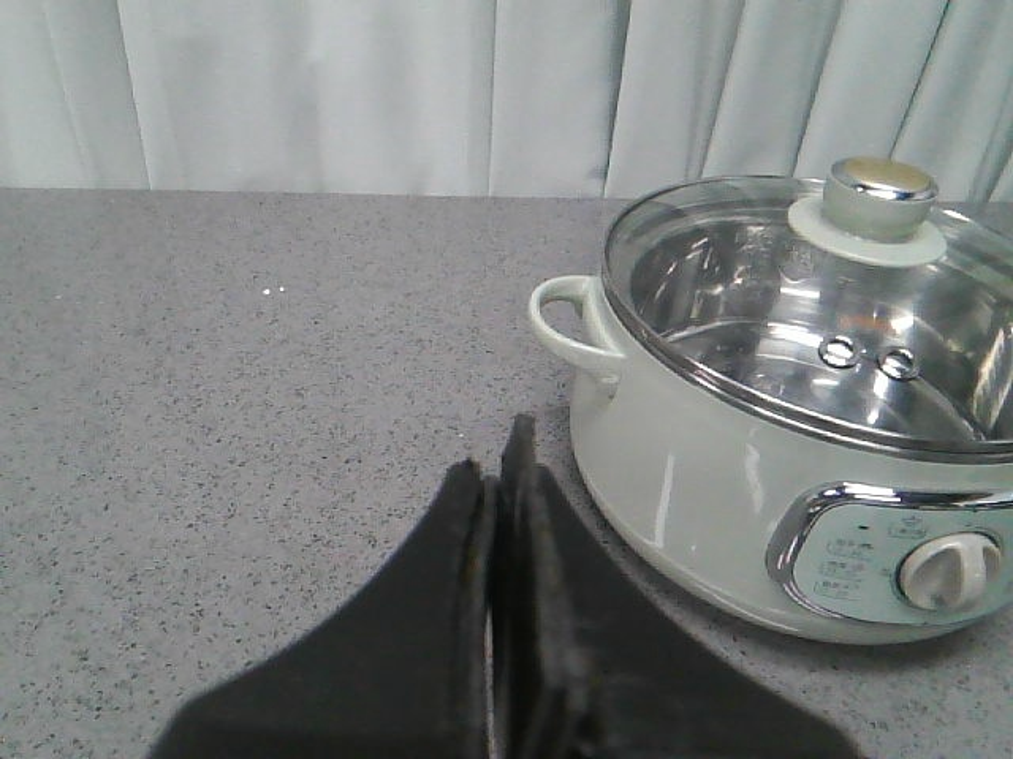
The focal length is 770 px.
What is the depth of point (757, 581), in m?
0.336
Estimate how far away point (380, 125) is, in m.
0.722
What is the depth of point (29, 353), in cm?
52.7
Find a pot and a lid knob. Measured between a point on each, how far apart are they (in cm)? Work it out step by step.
Pot: at (776, 483), depth ≈ 30.7 cm
Lid knob: at (877, 198), depth ≈ 33.5 cm
Gap in the image plane ≈ 12.9 cm
Depth gap = 33.5 - 30.7 = 2.8 cm
Total distance = sqrt(gap in the image plane^2 + depth gap^2) = sqrt(12.9^2 + 2.8^2) = 13.2 cm
